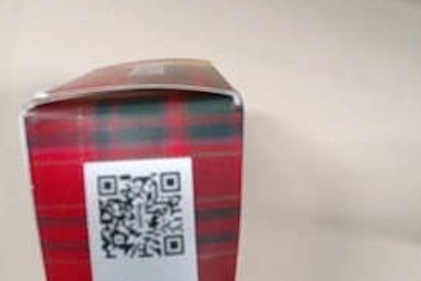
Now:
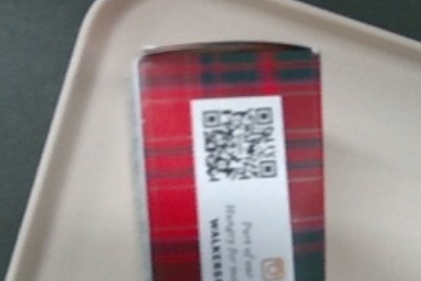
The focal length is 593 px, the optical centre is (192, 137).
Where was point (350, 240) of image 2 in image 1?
hidden
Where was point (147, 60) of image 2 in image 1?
moved
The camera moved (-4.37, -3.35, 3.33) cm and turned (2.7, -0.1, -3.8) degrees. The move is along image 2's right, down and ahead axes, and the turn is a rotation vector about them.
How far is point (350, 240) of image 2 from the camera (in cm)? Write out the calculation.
Match in image 1: hidden, so can't triangulate
Depth ≈ 23.5 cm
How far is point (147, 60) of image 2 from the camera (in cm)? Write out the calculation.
Match in image 1: it moved, so can't triangulate
Depth ≈ 12.5 cm
